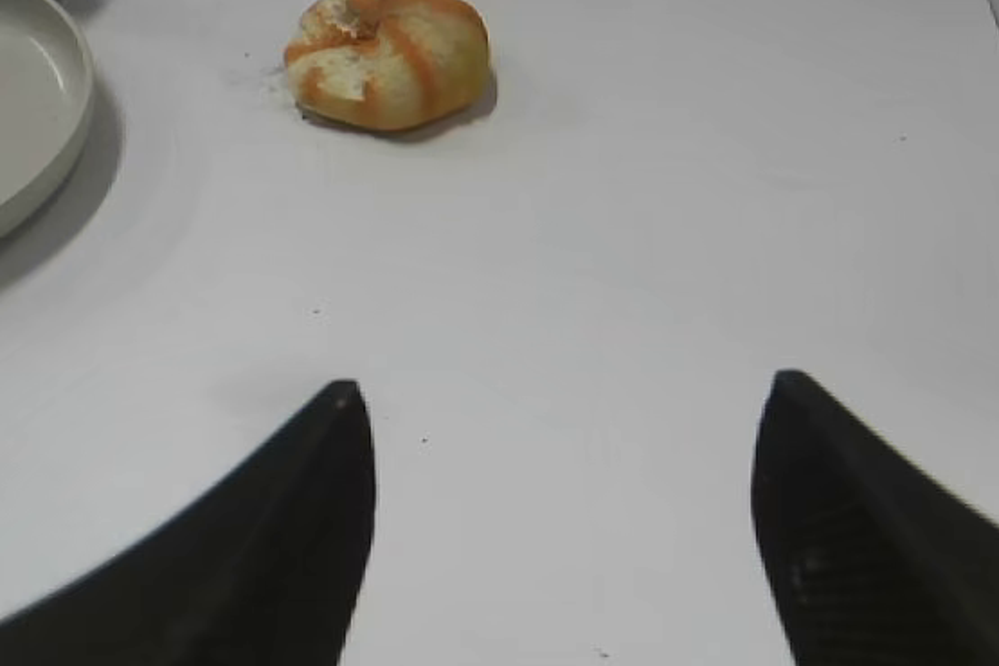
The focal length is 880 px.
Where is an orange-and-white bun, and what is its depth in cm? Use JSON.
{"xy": [387, 49], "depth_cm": 43.5}
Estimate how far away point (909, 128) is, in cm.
50.2
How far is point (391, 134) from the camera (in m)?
0.46
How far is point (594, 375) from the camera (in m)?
0.38
